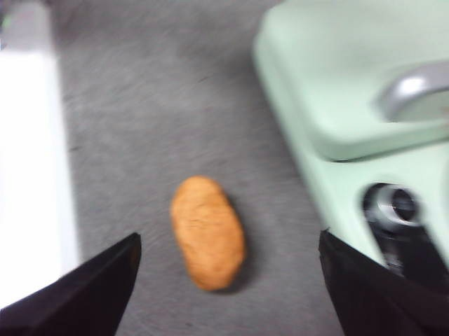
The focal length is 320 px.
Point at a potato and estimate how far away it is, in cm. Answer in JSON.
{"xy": [208, 232], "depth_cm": 24.4}
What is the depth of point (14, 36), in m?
0.36
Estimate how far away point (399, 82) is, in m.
0.23
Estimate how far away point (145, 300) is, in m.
0.26
